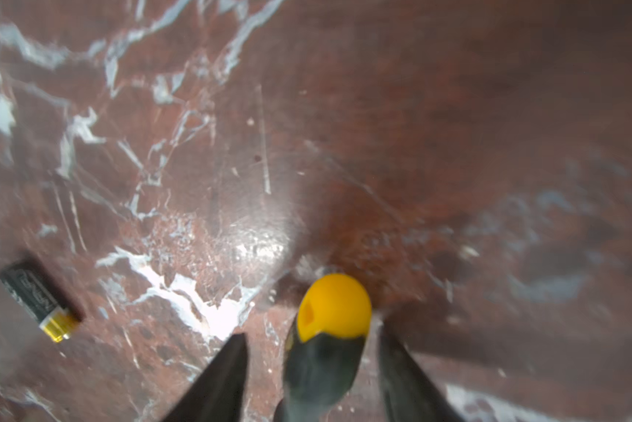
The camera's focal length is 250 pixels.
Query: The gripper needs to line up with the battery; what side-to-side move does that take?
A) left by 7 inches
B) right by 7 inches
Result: A) left by 7 inches
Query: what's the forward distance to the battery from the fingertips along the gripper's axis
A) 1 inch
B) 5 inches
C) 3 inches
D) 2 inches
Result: D) 2 inches
